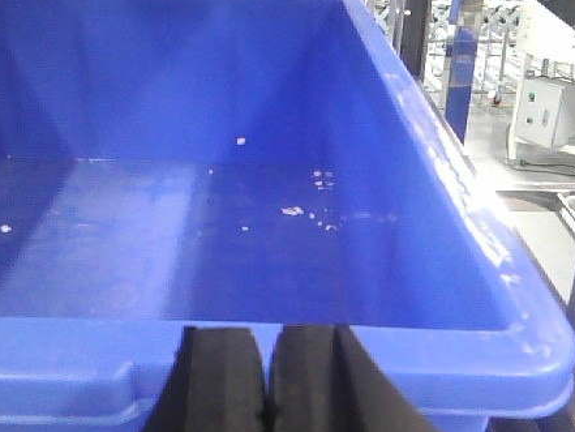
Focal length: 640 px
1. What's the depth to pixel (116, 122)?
Somewhere near 24.0 inches.
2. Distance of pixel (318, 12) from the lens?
Around 22.4 inches.
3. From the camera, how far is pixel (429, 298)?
10.4 inches, roughly.
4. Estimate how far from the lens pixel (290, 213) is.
Looks like 21.8 inches.
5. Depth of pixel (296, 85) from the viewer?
23.5 inches from the camera.
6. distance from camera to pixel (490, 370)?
Its depth is about 6.3 inches.
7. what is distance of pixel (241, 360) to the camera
The depth is 4.0 inches.
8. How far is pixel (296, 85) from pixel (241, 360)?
Around 20.4 inches.
